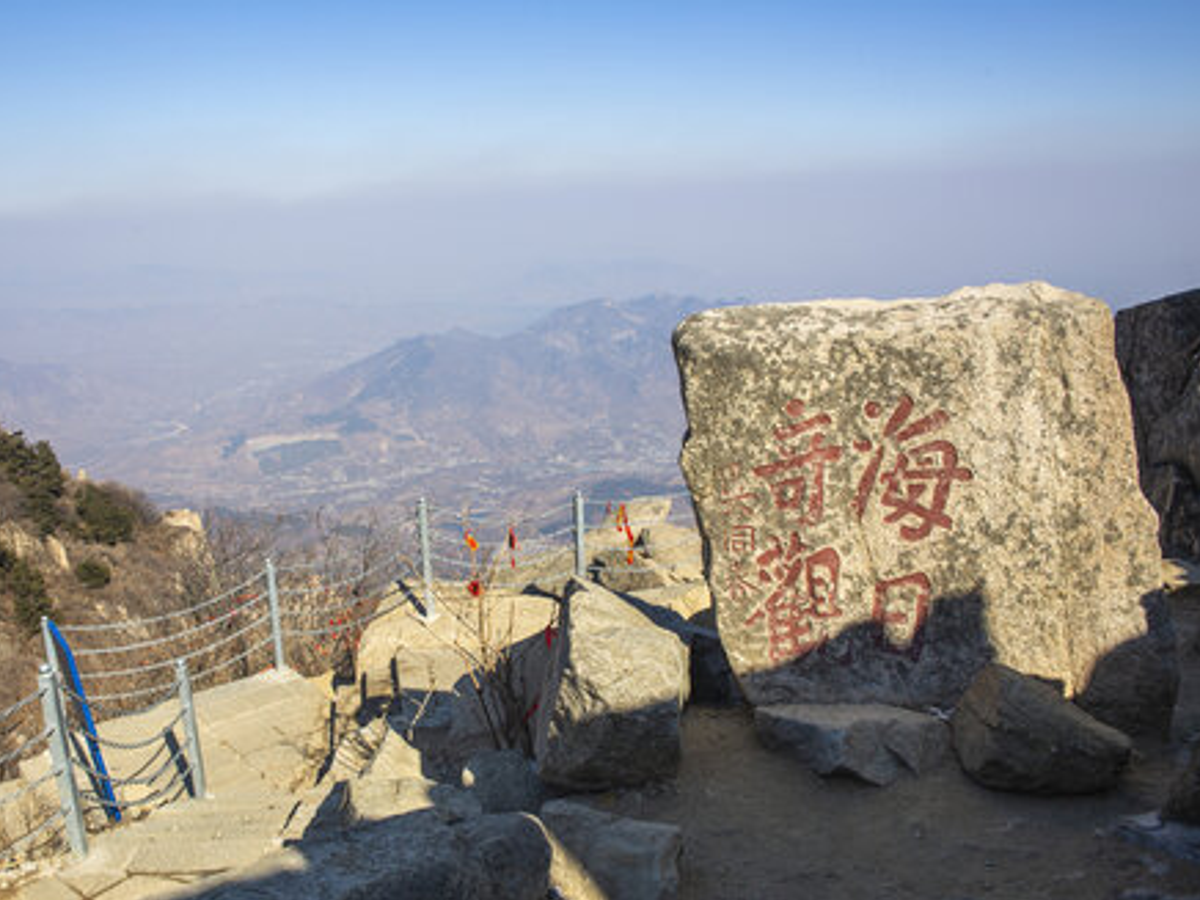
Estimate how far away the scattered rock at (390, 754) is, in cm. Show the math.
Opposite edges: (363, 772), (424, 771)
Physical span: about 33.4 cm
Apparent span = sqrt((424 - 363)^2 + (772 - 771)^2) = 61 px
Focal length: about 970 px
Depth = focal length * physical span / apparent span = 970 * 33.4 / 61 = 531.1 cm
